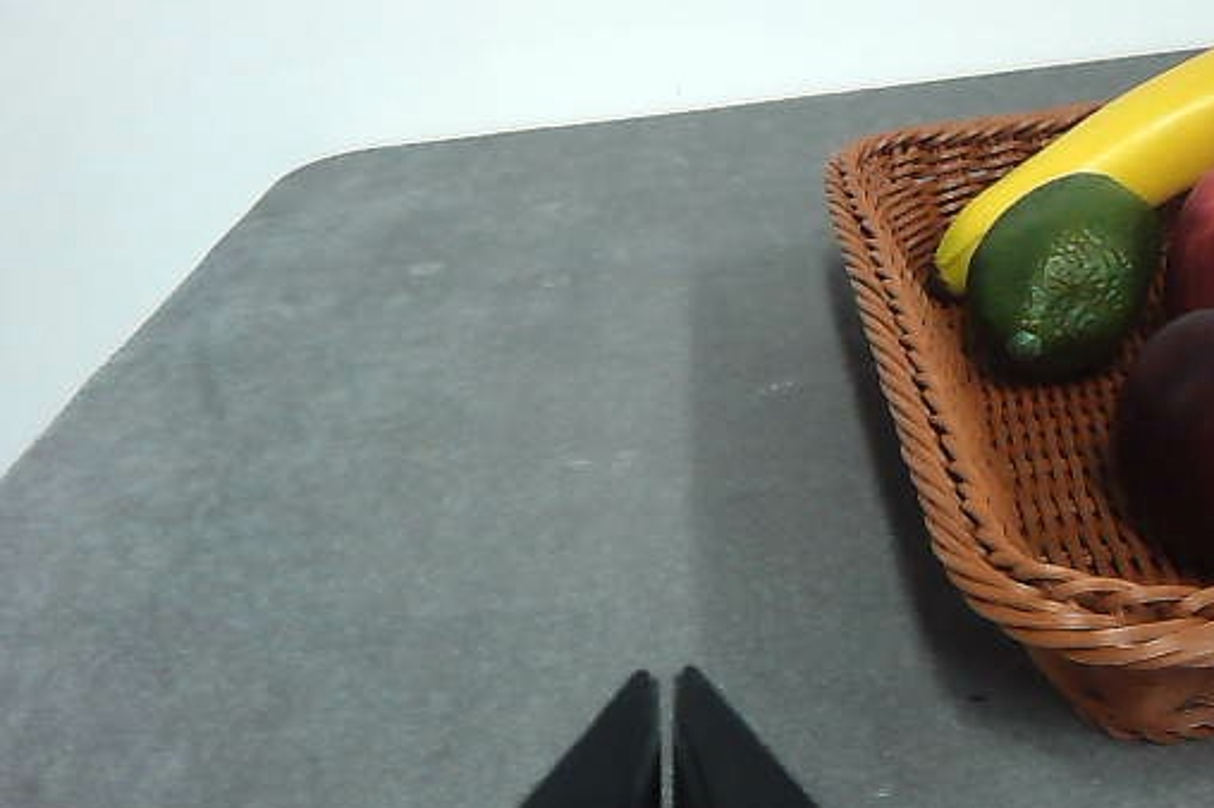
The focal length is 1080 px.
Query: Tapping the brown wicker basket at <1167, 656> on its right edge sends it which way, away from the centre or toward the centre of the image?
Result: Toward the centre
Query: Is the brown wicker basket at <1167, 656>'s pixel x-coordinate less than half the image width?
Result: No
